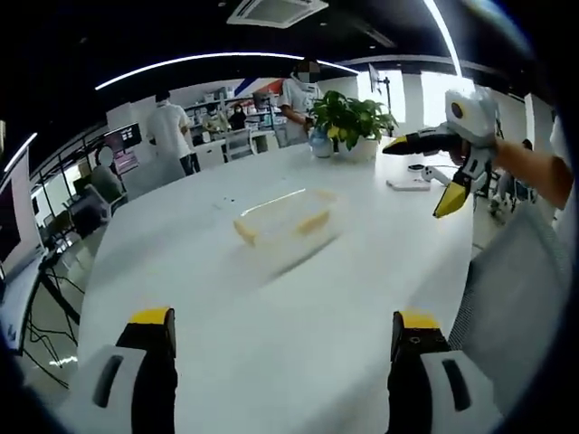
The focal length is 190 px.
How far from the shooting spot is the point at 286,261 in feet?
1.043

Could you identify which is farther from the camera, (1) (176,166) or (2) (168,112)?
(2) (168,112)

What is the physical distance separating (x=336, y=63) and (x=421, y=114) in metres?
3.041

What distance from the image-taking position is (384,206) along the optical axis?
0.437m

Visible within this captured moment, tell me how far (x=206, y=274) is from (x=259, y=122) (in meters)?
4.943

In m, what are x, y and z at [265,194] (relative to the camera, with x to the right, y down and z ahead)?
(-0.065, -0.087, 0.576)

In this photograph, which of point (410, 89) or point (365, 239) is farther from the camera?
point (410, 89)

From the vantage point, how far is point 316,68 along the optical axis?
1327 millimetres

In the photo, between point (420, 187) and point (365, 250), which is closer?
point (365, 250)

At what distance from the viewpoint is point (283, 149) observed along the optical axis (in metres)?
1.238

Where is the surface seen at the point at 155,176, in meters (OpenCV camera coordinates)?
(-0.895, -0.318, 1.053)

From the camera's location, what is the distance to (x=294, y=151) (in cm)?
113.2

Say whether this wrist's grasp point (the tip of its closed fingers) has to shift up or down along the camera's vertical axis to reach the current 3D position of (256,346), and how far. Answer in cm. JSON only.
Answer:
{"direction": "down", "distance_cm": 9.6}

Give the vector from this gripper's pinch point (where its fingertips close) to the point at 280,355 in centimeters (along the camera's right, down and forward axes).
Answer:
(-0.4, 10.0, 5.6)

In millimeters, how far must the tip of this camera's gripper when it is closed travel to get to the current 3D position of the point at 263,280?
170

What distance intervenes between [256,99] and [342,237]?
466.4 centimetres

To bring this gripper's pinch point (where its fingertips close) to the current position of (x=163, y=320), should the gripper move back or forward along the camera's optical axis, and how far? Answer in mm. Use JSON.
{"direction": "back", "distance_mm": 49}

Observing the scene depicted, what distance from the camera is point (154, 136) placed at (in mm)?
1830

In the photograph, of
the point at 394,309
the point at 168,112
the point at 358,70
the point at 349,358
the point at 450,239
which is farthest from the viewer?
the point at 358,70

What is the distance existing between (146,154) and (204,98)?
329.7 cm

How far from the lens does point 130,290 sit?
0.893ft

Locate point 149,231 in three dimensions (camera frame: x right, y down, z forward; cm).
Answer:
(-41.6, 2.3, 47.4)

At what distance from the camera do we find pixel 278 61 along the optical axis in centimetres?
437.1

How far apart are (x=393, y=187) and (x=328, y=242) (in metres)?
0.341

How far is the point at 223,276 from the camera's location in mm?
302

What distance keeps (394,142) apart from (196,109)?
19.530ft

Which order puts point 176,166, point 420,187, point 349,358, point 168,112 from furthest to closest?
point 168,112 → point 176,166 → point 420,187 → point 349,358
